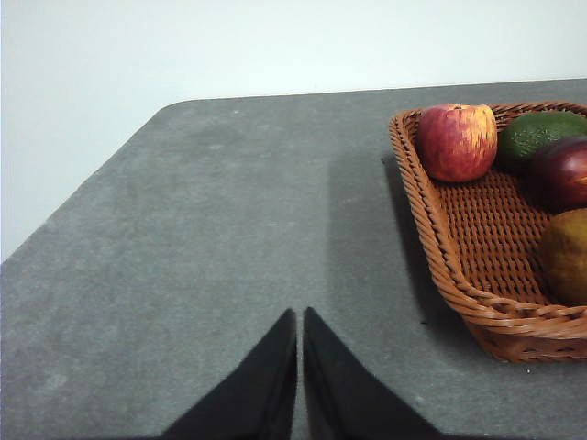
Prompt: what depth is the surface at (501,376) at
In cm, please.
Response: About 23.4cm from the camera.

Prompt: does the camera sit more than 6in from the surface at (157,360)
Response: Yes.

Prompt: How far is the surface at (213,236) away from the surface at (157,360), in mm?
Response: It's about 131mm.

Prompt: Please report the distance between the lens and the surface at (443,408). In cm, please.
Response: Close to 22.1cm.

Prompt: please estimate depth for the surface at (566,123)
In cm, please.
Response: Depth: 36.3cm.

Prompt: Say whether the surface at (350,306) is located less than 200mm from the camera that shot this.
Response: No.

